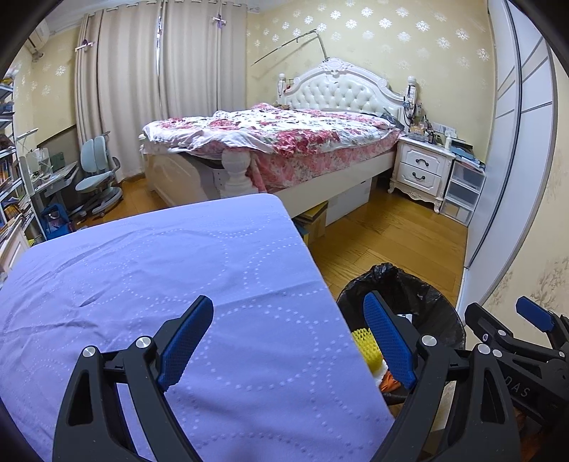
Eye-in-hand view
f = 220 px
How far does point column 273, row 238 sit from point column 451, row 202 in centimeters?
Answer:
189 cm
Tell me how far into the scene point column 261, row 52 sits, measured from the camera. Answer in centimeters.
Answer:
242 cm
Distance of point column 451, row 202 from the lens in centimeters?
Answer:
147 cm
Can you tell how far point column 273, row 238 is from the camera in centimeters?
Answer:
31 cm
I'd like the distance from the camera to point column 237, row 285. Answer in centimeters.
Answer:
24 cm
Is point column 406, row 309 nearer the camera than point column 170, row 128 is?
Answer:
yes
